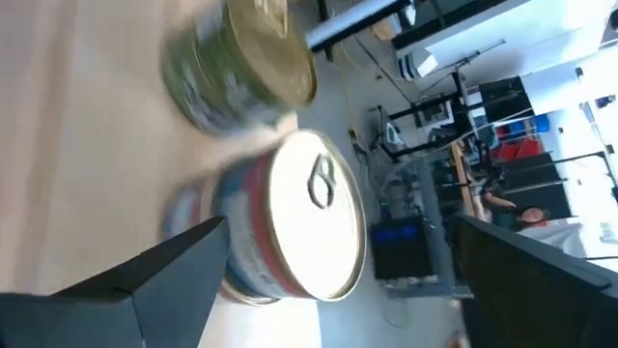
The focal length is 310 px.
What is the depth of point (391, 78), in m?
4.808
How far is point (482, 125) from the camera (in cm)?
291.7
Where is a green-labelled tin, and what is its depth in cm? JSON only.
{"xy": [238, 71], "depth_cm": 17.8}
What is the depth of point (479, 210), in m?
2.665
